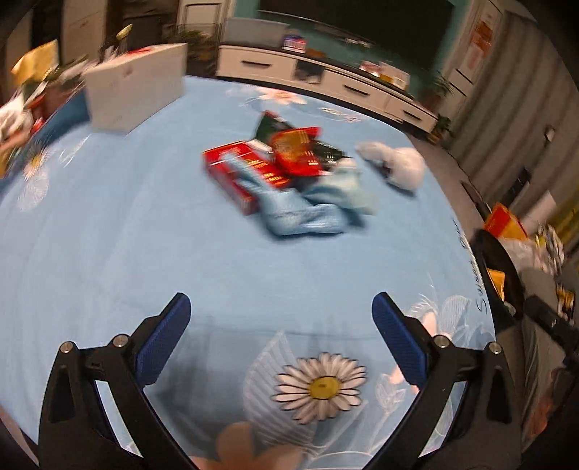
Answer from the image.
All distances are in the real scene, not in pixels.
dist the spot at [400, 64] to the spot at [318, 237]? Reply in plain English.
My estimate is 229 centimetres.

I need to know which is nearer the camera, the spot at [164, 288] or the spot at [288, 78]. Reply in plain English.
It's the spot at [164, 288].

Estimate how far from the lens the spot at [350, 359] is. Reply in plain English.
15 centimetres, roughly.

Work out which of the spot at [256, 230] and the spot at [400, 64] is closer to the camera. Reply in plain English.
Pretty sure it's the spot at [256, 230].

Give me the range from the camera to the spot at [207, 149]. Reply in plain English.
27 centimetres, roughly.

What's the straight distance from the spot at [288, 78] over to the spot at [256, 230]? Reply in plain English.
Estimated: 174 centimetres.

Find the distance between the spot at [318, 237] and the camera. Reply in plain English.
22 centimetres, roughly.

